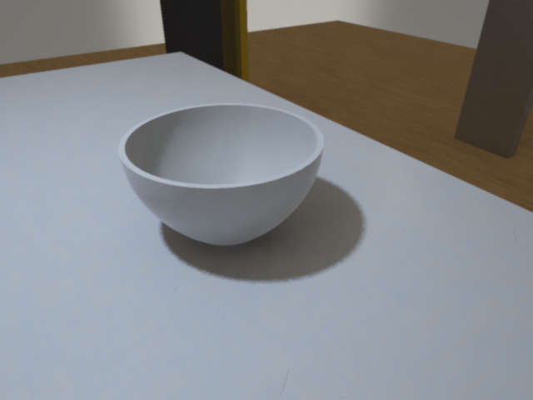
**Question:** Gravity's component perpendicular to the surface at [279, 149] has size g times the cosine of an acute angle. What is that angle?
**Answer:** approximately 66 deg

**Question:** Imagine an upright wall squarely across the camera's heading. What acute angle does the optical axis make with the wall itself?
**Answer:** approximately 58 deg

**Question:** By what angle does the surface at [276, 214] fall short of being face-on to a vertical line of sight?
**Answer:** approximately 66 deg

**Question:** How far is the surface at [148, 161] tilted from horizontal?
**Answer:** approximately 70 deg

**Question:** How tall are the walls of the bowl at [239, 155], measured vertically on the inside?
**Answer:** approximately 74 millimetres

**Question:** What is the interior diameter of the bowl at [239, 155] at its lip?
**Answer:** approximately 145 millimetres

